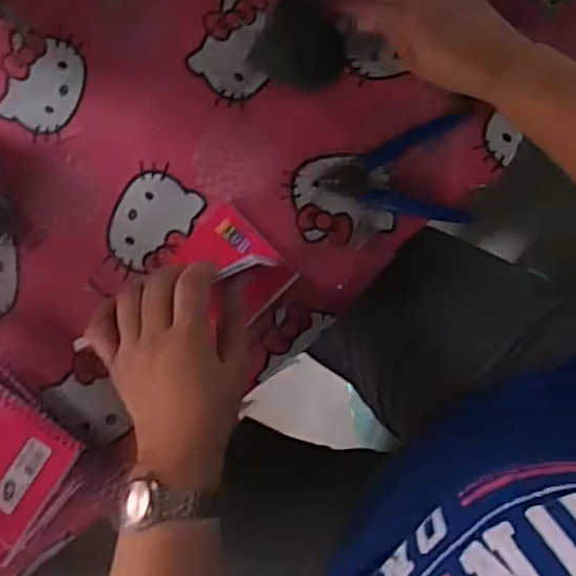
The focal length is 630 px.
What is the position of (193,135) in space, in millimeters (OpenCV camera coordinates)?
(-77, -126, 515)

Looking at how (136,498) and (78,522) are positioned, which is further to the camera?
(78,522)

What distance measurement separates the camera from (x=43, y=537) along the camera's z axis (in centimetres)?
53.6

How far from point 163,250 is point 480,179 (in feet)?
0.858

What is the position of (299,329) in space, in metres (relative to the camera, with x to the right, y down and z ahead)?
(0.010, 0.030, 0.504)

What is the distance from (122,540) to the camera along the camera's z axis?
41.7 cm

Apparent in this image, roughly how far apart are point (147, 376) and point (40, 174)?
8.85 inches

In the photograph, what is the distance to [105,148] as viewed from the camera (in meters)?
0.527

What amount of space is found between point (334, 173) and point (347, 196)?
21 millimetres

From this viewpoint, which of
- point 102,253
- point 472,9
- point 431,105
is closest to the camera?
point 472,9

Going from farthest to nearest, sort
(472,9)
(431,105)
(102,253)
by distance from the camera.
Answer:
1. (102,253)
2. (431,105)
3. (472,9)

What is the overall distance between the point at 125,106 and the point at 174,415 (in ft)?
0.854

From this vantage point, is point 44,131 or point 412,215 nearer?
point 412,215

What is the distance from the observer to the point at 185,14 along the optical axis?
51.3 cm

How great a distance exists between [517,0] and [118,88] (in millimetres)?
337

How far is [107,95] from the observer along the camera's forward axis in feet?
1.735

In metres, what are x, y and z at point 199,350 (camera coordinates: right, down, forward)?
(-0.054, 0.037, 0.413)

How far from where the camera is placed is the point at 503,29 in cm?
40.6

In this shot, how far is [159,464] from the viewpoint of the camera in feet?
1.395

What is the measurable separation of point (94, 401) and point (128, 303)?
0.472 ft

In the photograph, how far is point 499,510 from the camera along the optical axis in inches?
10.50

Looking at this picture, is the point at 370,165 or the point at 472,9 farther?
the point at 370,165

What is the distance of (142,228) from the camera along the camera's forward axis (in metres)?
0.525
